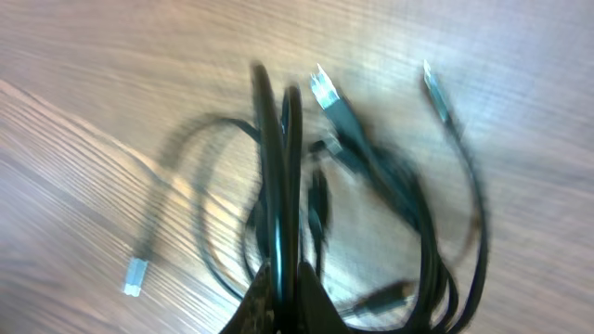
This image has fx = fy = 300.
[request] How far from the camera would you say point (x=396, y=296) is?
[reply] 0.196 m.
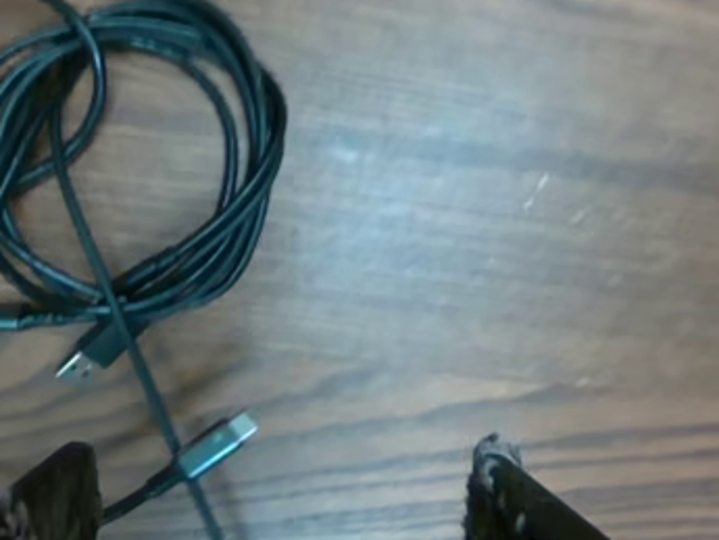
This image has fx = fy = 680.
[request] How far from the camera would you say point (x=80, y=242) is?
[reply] 0.251 m.
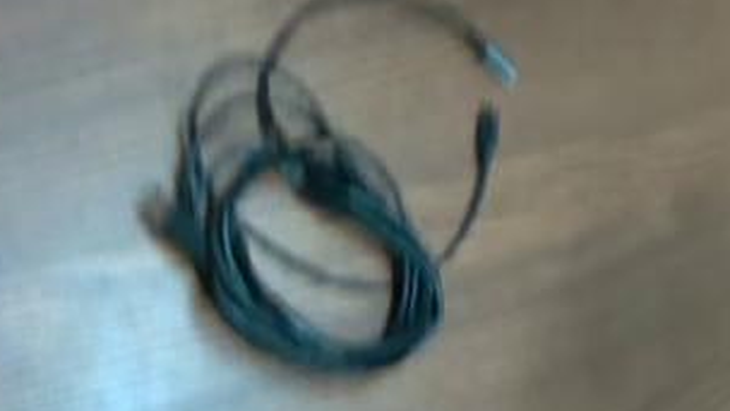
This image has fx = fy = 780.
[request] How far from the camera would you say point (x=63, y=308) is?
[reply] 0.352 m.
